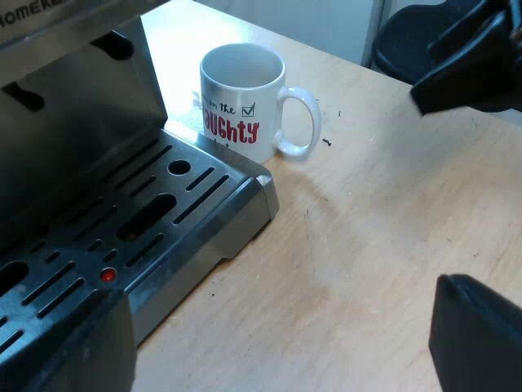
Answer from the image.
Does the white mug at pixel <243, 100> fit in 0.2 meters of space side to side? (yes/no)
yes
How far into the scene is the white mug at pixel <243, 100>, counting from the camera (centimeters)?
44.0 centimeters
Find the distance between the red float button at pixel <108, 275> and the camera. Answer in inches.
13.4 inches
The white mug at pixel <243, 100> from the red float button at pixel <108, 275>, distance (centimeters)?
19.5 centimeters
